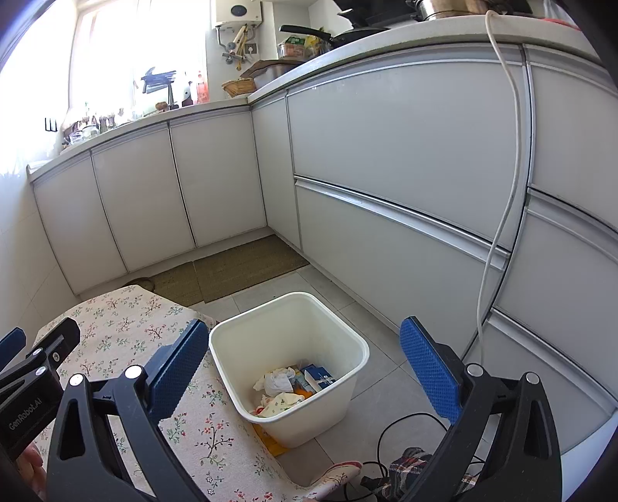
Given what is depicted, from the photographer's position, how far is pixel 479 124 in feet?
0.807

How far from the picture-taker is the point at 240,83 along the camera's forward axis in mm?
923

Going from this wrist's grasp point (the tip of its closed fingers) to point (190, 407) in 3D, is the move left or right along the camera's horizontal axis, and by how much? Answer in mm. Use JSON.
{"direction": "left", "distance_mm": 168}

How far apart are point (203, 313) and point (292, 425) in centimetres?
64.3

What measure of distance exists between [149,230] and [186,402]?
3.126 feet

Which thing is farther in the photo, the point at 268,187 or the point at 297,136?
the point at 268,187

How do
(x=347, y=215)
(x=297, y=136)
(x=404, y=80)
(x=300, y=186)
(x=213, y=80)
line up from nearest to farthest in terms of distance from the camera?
(x=404, y=80)
(x=347, y=215)
(x=297, y=136)
(x=300, y=186)
(x=213, y=80)

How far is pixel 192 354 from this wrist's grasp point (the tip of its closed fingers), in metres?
0.064

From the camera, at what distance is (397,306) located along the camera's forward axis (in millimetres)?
568

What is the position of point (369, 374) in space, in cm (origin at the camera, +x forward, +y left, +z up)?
(56.6, -17.5, -31.9)

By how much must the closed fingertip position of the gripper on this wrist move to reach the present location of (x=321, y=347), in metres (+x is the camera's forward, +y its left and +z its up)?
(0.375, -0.037, -0.168)

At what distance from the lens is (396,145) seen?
0.411m

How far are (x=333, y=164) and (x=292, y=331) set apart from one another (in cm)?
44.1

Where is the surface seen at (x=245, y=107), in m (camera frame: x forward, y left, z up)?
(0.958, 0.280, 0.711)

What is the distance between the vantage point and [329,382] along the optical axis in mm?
477

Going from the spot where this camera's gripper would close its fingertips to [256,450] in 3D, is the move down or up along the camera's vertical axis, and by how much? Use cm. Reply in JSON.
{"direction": "down", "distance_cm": 22.7}

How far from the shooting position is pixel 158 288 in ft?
3.241

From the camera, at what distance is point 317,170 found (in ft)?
2.264

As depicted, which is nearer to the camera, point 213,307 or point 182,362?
point 182,362

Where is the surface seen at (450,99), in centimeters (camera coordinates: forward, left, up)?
(26.8, -23.5, 25.2)

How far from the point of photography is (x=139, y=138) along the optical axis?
0.771 metres

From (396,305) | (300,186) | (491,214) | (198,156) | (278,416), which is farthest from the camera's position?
(198,156)

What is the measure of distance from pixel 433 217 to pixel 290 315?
13.75 inches

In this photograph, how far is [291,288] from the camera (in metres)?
0.932

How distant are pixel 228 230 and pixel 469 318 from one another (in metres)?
1.115

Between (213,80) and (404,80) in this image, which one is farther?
(213,80)

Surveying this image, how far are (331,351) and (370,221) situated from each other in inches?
12.48
